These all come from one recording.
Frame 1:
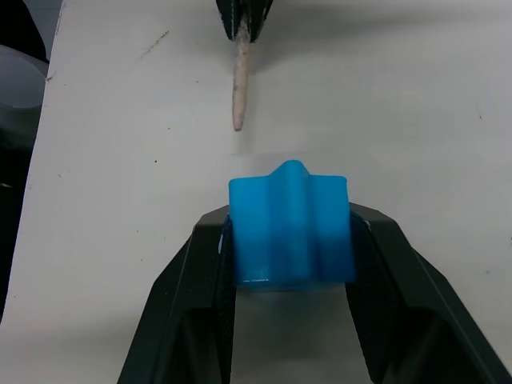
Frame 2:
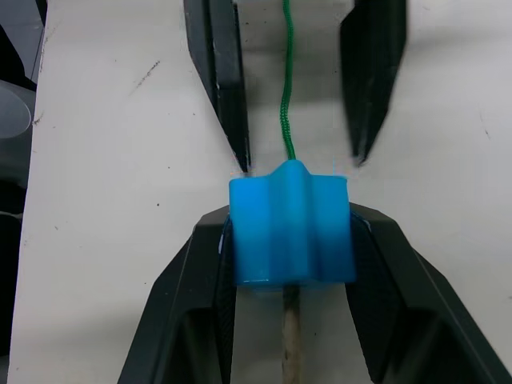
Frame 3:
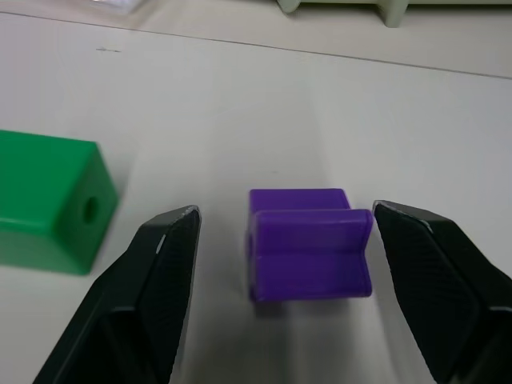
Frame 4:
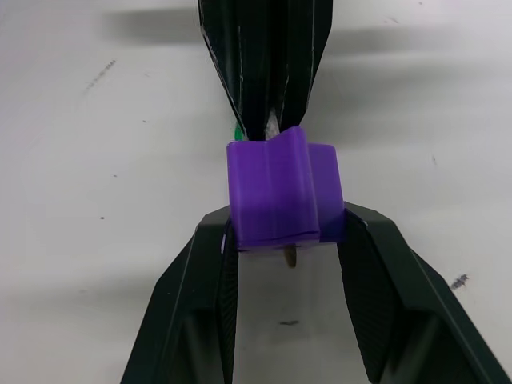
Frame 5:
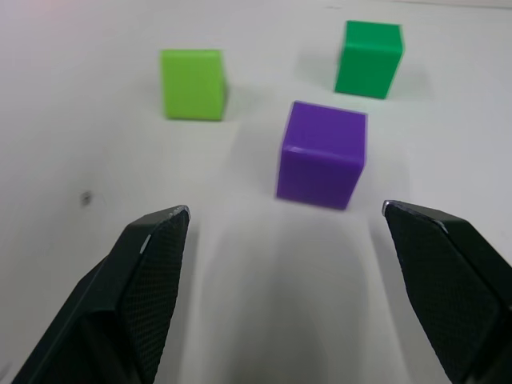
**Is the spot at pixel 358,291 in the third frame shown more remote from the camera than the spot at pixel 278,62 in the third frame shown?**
no

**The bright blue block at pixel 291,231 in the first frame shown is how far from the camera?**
0.073 m

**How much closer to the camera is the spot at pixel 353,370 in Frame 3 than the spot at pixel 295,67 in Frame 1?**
0.044 m

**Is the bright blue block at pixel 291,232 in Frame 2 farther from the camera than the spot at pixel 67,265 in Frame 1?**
no

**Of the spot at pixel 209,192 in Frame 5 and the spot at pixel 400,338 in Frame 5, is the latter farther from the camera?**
no

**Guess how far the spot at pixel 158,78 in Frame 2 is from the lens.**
0.128 m

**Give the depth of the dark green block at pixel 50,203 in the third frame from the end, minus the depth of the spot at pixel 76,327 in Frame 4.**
-0.022 m

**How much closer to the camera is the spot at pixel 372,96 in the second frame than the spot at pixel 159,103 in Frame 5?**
0.072 m

